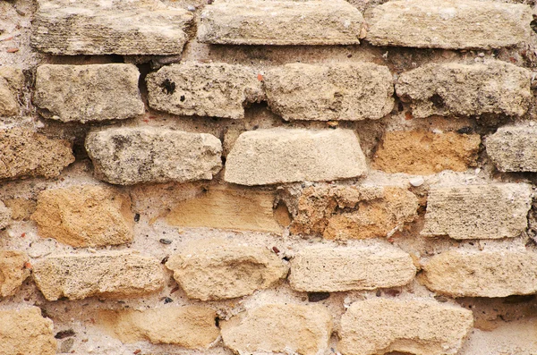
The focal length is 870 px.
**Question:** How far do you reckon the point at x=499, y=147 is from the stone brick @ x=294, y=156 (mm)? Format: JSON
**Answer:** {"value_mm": 437}

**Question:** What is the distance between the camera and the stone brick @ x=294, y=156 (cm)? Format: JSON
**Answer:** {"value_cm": 180}

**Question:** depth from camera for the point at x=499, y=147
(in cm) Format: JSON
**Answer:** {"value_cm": 183}

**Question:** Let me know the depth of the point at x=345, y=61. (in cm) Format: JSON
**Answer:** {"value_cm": 184}

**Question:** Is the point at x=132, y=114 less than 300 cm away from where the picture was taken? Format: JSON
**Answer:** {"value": true}

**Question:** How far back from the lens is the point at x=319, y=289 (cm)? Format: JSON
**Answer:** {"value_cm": 183}

